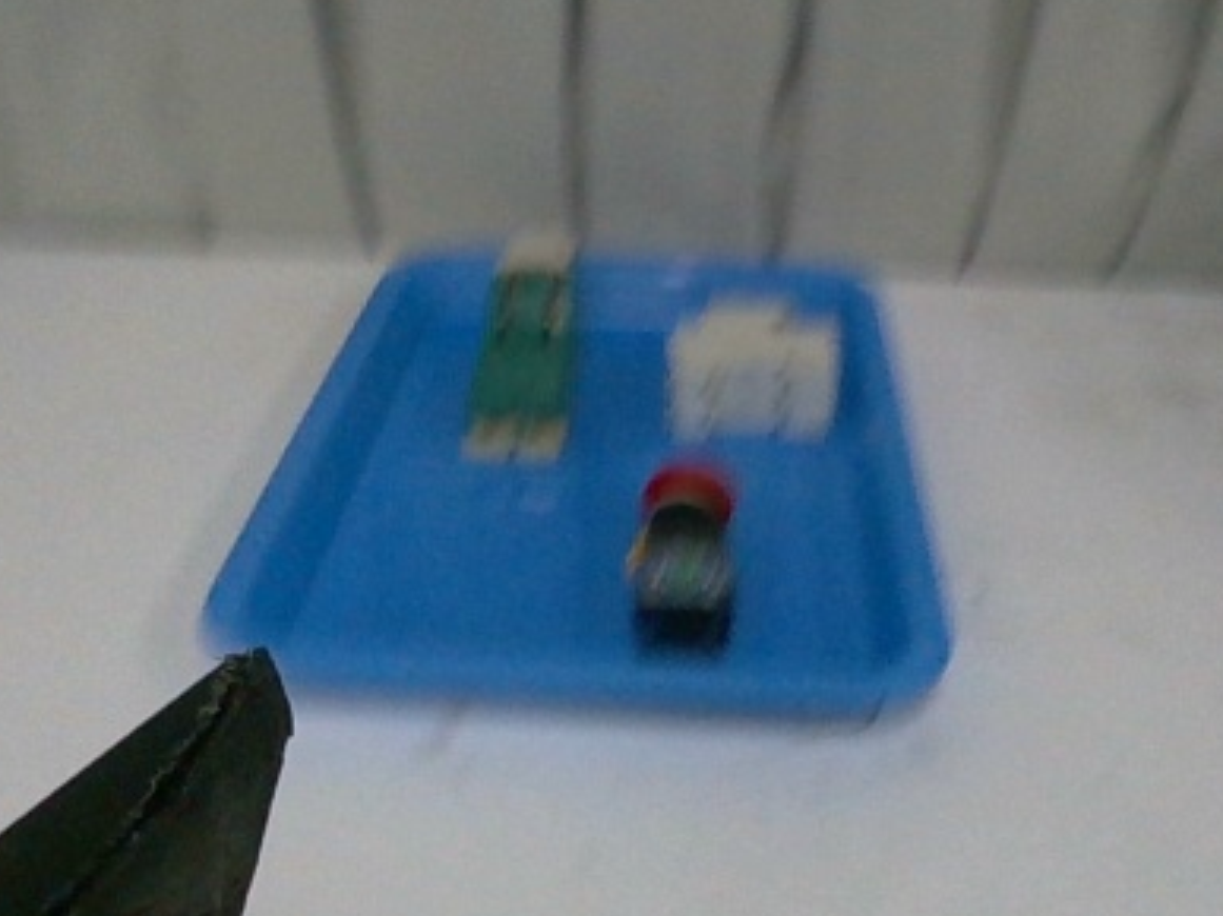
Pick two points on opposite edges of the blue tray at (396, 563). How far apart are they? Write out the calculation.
True size ≈ 25.9 cm
Opposite edges: (280, 464), (918, 497)
Size in pixels = √((918 - 280)² + (497 - 464)²) = 639 px
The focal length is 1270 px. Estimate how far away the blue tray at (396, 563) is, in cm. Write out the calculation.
Distance from the camera = focal length · true size / size in pixels = 1270 · 25.9 / 639 = 51.5 cm
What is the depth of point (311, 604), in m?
0.489
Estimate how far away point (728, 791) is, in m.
0.418
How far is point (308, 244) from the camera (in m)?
0.743
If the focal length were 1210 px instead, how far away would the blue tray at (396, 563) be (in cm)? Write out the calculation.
Distance from the camera = focal length · true size / size in pixels = 1210 · 25.9 / 639 = 49.0 cm
